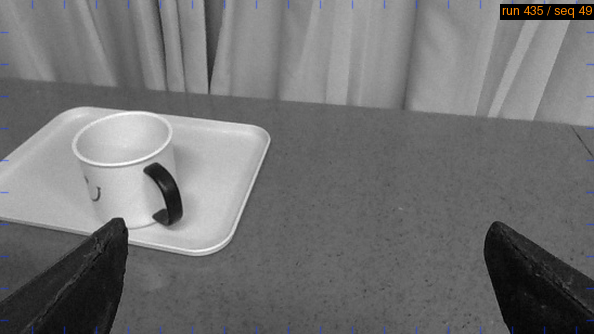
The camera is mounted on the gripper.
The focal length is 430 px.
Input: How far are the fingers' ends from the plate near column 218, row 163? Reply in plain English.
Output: Something like 43.3 centimeters.
